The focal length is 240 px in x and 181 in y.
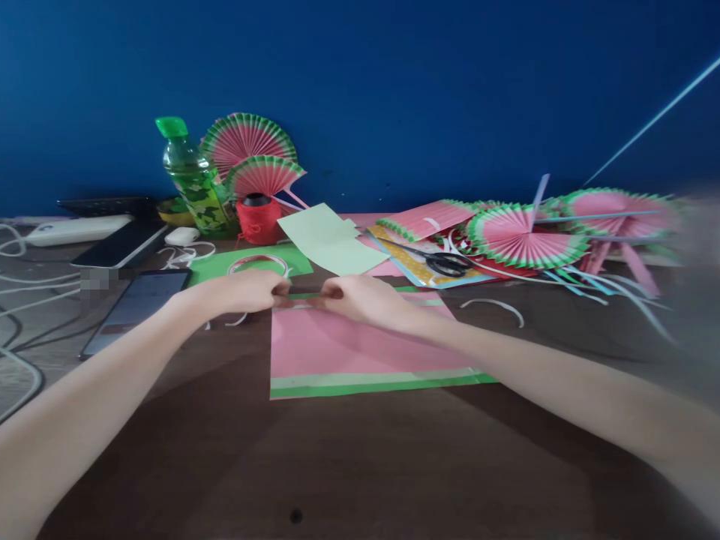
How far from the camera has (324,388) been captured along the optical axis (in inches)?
8.40

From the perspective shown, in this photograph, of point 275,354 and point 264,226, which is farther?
point 264,226

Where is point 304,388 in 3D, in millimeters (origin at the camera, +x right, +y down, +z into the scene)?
(-50, 143, 209)

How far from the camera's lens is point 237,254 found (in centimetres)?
34.6

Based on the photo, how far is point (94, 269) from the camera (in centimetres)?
25.4

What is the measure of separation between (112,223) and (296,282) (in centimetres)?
34.9

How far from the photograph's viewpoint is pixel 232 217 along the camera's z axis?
363 millimetres

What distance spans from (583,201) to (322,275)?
1.464 ft

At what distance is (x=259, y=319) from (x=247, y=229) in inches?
7.34

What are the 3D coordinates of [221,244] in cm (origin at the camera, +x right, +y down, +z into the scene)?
(-23.6, -5.8, 37.2)

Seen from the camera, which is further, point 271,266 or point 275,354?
point 271,266

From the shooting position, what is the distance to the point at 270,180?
35.1 cm

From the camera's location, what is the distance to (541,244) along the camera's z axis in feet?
1.283

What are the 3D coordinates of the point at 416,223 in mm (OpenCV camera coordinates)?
(89, -101, 420)

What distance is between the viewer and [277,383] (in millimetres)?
209

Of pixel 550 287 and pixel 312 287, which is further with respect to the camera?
pixel 550 287

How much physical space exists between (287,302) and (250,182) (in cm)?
26.0

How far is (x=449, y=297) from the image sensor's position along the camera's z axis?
329mm

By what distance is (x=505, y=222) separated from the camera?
415 mm

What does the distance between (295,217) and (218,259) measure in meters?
0.150

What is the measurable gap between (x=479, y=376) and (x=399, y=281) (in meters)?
0.157
